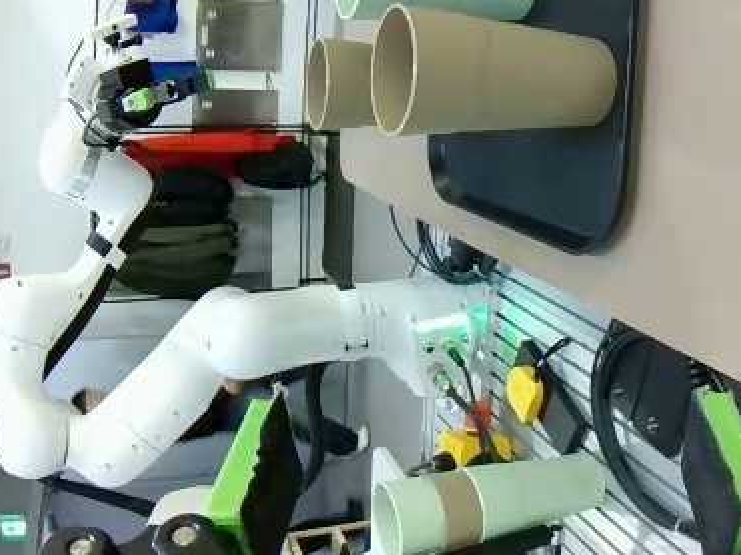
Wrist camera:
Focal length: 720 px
* **the cup seen at (x=452, y=72) real width:** 70 mm
* **the tray seen at (x=550, y=182) camera range:** 587 mm
* **longest side of the cup seen at (x=452, y=72):** 172 mm
